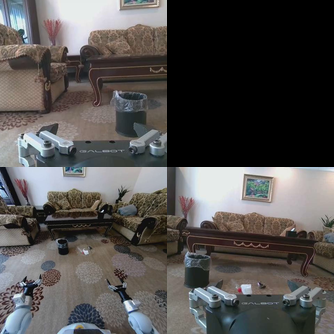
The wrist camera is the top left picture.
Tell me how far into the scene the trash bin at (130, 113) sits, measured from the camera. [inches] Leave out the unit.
41.5
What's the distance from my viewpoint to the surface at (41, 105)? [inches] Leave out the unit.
61.8
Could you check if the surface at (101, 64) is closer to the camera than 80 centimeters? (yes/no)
no
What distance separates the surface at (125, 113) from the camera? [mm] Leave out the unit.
1073
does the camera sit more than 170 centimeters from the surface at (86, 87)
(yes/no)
yes
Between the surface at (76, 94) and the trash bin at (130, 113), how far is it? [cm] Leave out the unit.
126.0
